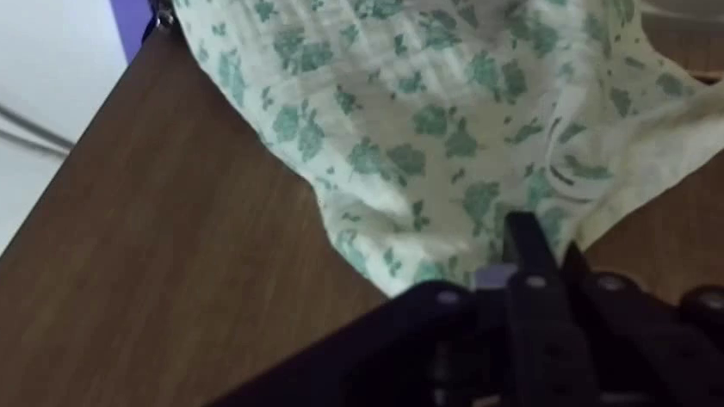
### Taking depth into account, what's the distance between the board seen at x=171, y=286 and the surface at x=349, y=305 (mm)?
69 mm

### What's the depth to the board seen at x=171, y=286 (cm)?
25.4 cm

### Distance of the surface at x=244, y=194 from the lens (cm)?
28.3 cm

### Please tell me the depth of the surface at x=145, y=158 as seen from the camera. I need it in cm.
30.1 cm

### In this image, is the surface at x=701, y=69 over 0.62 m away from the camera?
no

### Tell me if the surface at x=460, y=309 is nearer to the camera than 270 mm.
yes

